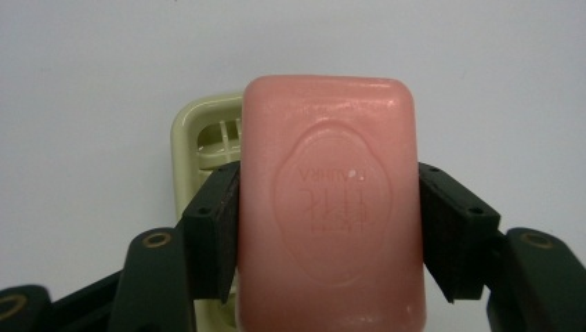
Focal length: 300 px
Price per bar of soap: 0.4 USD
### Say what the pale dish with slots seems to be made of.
Plastic

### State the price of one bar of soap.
One bar of soap costs 0.4 USD.

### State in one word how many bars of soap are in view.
One

### What is the distance between the camera and the surface at 288,93?
Roughly 3.3 inches.

### Depth of the surface at 546,202 from the viewer?
Roughly 7.1 inches.

### What depth does the camera see the surface at 51,275 at?
Roughly 5.9 inches.

### For this image, determine the depth of the cream soap dish located at 201,132.
Roughly 6.2 inches.

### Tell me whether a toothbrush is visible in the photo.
No, there isn't one.

